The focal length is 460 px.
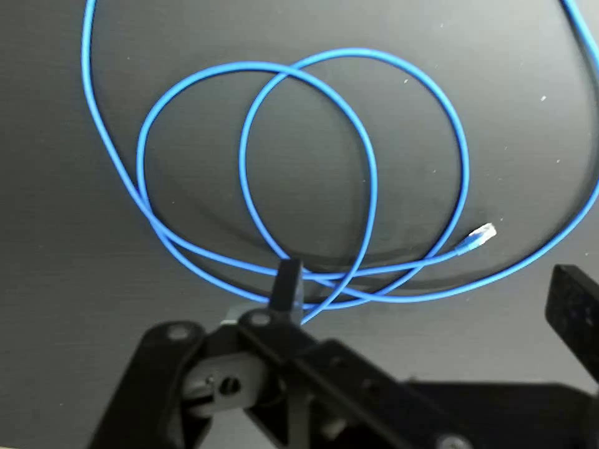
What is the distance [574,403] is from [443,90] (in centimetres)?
34.7

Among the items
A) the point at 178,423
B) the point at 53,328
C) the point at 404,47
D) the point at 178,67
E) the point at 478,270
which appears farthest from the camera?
the point at 53,328

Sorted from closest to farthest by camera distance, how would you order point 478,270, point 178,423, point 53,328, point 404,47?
point 178,423 < point 404,47 < point 478,270 < point 53,328

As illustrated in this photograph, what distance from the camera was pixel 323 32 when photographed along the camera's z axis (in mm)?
384

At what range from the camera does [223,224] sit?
1.487 ft

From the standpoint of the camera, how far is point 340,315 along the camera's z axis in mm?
478

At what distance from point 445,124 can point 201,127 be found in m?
0.219

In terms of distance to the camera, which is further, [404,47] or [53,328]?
[53,328]

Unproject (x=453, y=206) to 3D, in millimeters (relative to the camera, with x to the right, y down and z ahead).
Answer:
(146, -17, 424)

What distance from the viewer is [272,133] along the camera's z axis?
41.8 cm

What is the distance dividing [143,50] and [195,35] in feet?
0.154

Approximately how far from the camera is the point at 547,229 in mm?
422

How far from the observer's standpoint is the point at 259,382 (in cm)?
11.8

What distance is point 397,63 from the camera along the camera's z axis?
15.12 inches

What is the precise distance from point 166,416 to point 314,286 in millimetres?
386

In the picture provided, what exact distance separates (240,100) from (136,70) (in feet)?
0.300

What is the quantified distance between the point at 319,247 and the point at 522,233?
0.199 m

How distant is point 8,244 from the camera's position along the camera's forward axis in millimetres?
482

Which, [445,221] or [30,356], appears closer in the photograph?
[445,221]

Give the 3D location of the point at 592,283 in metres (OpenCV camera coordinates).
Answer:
(0.090, 0.018, 0.132)

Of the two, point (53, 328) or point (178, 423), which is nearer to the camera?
point (178, 423)

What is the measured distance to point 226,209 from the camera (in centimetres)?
44.7

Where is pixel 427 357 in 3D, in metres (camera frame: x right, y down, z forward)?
(0.140, 0.145, 0.486)
